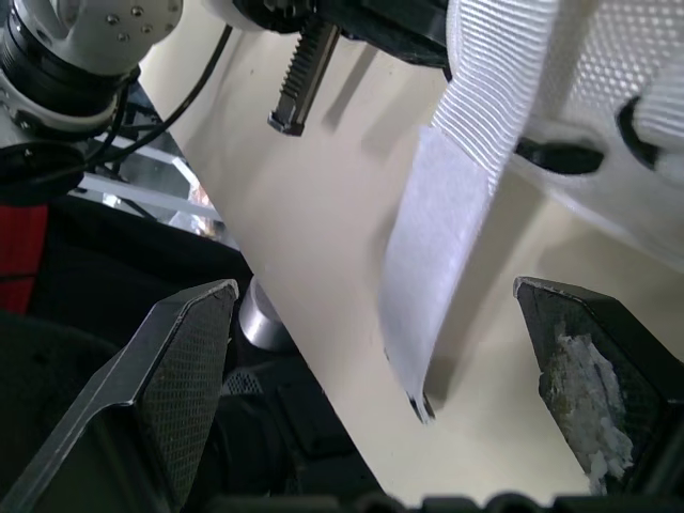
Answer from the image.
The additional distance from the camera to pixel (518, 268), beyond pixel (146, 417), is 6.8 centimeters.
Of pixel (158, 497) and pixel (367, 165), the one sitting further away is pixel (367, 165).
The picture puts pixel (107, 128) at a depth of 25.9 centimeters.
The vector from pixel (367, 165) to pixel (518, 268) has a length of 8.8 centimeters.
Relative to the camera, pixel (591, 298) sits at a depth of 7.6 centimeters.
The straight-line distance between pixel (591, 298) and pixel (146, 417) is 7.8 centimeters.
The z-distance from the camera to pixel (656, 370) is 6.1 centimeters.
